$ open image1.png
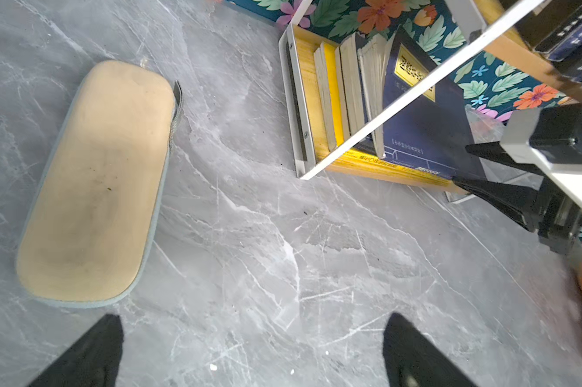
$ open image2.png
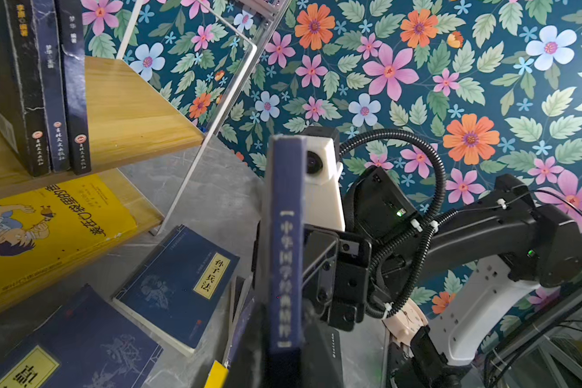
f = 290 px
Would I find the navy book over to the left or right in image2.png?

Left.

